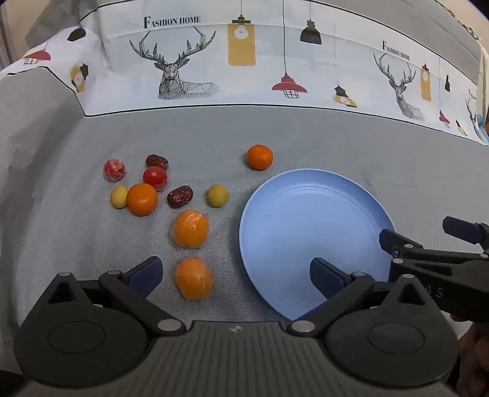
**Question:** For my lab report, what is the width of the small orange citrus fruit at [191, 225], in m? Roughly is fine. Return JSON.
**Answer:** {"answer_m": 0.04}

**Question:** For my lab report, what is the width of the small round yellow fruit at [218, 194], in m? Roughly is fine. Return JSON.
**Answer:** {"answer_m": 0.03}

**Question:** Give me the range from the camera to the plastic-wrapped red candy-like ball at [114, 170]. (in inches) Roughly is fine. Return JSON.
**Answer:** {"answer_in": 10}

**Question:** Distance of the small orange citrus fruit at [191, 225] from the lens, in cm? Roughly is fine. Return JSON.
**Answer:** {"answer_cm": 22}

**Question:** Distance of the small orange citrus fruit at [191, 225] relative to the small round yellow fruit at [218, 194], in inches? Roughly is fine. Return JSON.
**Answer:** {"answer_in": 2}

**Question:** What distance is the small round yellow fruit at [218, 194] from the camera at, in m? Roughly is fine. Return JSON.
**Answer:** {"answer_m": 0.27}

